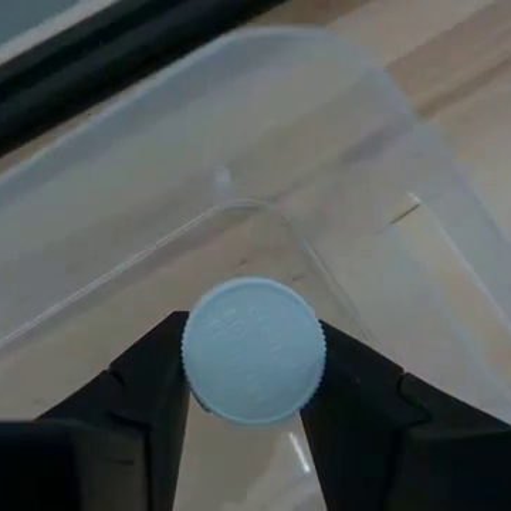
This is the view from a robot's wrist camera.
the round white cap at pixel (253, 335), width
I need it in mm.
27 mm

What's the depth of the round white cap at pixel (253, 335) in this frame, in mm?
86 mm

